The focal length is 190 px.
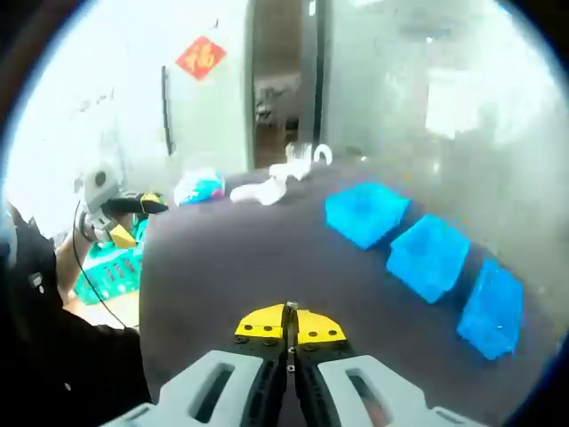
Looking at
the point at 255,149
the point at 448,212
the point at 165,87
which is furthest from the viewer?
the point at 255,149

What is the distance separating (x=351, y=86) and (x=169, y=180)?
1590 millimetres

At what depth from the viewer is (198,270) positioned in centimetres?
27.0

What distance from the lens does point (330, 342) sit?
6.4cm

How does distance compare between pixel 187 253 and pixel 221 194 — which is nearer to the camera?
pixel 187 253

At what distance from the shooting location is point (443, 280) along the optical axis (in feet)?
0.644

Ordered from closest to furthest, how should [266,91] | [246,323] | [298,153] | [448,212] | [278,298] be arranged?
[246,323]
[278,298]
[448,212]
[298,153]
[266,91]

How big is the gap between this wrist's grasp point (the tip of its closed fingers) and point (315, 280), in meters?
0.145

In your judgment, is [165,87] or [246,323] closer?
[246,323]

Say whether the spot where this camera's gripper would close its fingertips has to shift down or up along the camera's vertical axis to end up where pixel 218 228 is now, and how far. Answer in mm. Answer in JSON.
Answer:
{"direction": "up", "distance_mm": 37}

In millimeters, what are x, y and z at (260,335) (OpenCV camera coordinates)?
(-15, 50, 69)

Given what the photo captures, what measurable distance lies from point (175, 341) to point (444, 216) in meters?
0.658

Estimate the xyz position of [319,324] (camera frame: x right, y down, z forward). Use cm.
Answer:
(1.2, 5.1, 8.2)

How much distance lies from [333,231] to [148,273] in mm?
362

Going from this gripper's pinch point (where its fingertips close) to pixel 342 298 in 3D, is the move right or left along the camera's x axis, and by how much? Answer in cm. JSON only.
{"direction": "right", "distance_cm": 5.5}

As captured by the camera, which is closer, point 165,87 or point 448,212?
point 448,212

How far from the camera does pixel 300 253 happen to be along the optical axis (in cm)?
31.3

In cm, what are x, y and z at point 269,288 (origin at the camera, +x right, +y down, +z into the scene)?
(-3.6, 9.8, 25.3)

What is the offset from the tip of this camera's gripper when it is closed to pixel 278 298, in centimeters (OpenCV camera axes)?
(-3.4, 5.2, 11.3)

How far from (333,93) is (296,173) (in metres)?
0.394

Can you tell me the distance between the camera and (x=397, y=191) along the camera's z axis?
1.753 ft

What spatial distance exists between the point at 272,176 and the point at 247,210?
0.197m

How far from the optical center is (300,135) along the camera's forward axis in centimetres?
81.9

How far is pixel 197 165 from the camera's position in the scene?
145.7 centimetres

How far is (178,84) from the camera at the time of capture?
979 mm

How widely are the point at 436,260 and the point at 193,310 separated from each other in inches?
16.72

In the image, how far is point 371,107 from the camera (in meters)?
0.511
